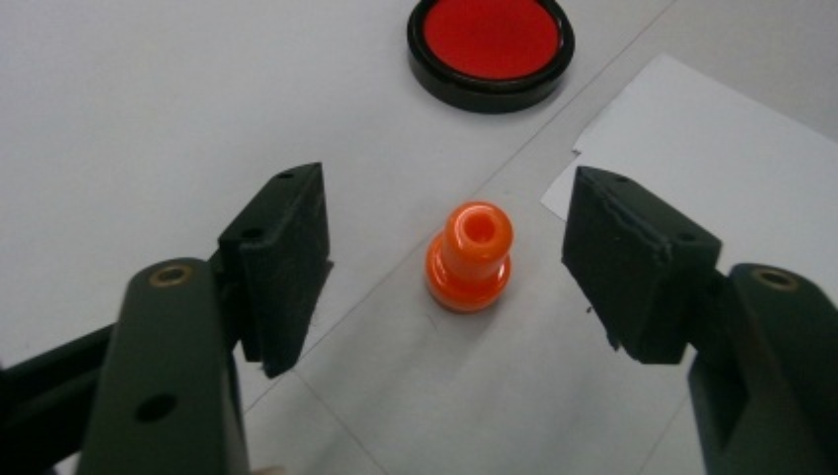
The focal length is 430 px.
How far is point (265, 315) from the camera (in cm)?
7.7
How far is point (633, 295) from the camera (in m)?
0.081
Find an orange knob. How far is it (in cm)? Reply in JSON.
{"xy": [467, 260], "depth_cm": 11.0}
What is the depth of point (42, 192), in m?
0.152
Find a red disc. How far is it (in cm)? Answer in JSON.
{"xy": [493, 38], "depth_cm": 17.4}
